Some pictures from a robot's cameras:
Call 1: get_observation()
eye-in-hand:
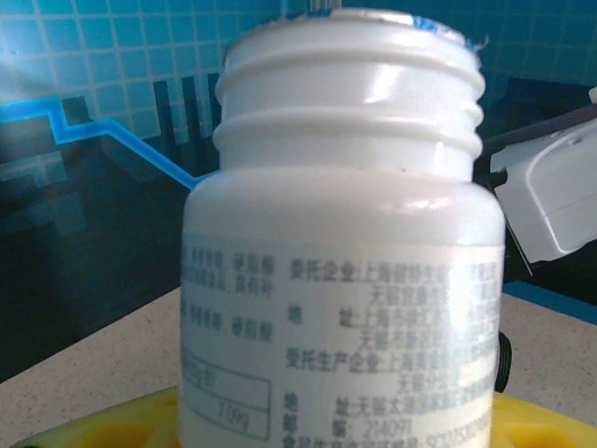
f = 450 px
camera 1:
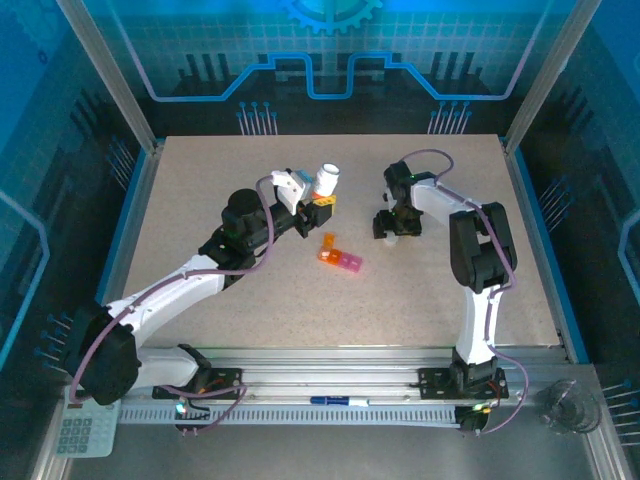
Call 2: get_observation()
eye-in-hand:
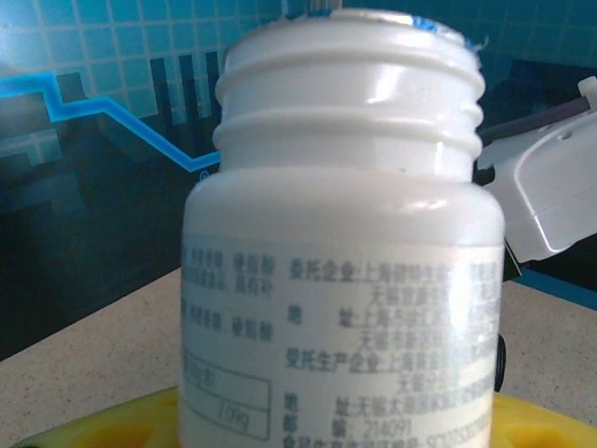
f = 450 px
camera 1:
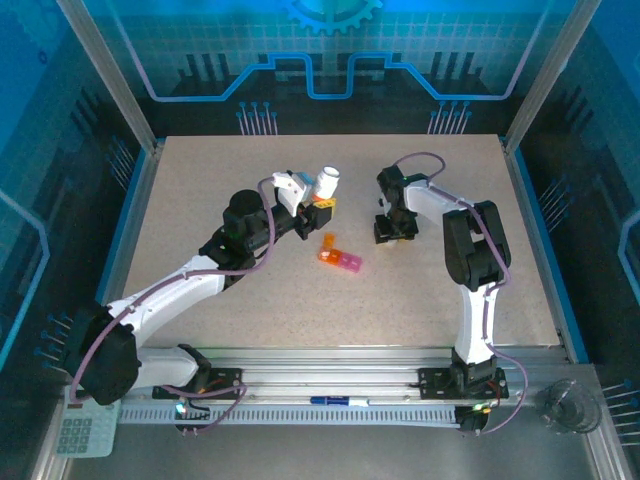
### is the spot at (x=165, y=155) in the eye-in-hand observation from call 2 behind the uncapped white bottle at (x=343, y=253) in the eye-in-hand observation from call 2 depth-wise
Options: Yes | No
Yes

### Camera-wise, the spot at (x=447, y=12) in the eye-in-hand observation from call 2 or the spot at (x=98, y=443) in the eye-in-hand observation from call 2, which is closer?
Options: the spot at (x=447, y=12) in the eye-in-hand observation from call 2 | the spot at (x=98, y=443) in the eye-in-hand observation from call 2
the spot at (x=98, y=443) in the eye-in-hand observation from call 2

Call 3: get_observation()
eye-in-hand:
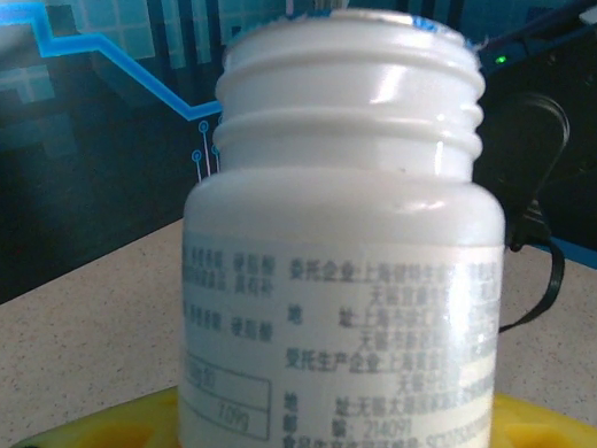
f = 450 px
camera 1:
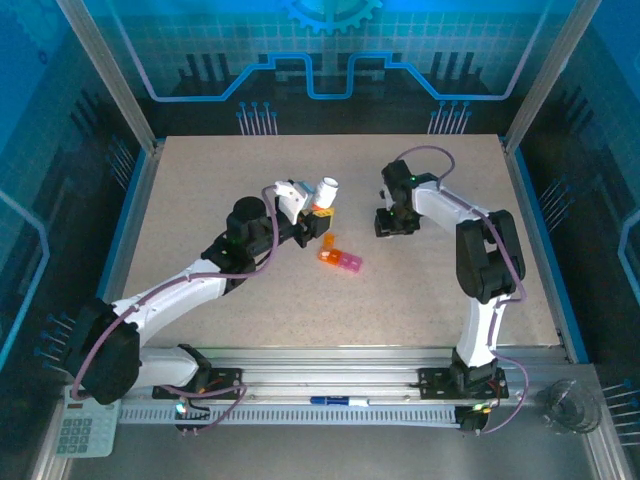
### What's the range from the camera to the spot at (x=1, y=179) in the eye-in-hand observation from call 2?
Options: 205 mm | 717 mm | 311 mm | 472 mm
472 mm

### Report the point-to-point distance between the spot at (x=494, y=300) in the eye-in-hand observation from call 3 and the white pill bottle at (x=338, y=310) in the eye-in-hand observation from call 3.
23 mm

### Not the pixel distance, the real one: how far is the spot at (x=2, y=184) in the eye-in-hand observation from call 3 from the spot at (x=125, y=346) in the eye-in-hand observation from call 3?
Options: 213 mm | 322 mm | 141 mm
213 mm

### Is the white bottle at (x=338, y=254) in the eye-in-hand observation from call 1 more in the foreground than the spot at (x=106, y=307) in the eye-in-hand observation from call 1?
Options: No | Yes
Yes

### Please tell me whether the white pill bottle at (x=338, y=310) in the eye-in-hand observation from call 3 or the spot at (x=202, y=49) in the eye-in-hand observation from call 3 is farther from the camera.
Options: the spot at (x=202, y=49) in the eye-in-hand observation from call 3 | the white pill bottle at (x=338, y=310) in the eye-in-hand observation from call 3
the spot at (x=202, y=49) in the eye-in-hand observation from call 3

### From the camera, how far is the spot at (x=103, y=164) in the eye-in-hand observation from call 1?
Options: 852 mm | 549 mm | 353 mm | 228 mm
549 mm

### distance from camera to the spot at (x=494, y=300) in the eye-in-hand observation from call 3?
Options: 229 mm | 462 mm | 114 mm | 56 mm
56 mm

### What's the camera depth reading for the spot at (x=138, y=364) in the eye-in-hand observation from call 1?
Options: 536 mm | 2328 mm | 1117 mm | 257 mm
536 mm

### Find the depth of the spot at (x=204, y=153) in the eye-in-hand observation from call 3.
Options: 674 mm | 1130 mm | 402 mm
674 mm

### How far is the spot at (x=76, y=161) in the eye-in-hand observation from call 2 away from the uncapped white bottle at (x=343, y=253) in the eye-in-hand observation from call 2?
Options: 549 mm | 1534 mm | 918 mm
549 mm

